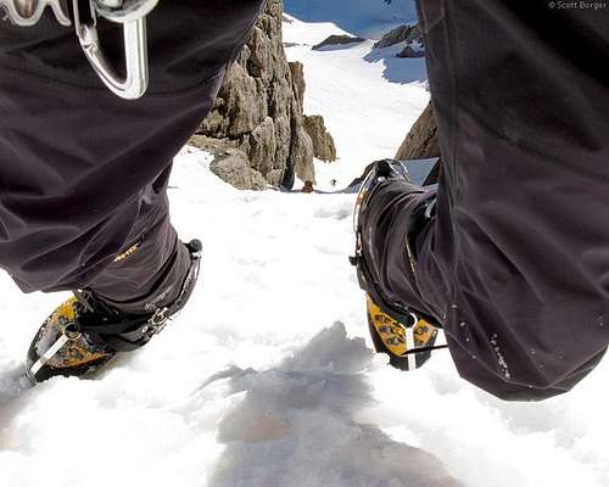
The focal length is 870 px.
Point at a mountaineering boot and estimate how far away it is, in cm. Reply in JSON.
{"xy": [380, 308], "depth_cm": 116.1}
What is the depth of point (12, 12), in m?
0.972
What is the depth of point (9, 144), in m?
1.013
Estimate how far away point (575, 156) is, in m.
0.958
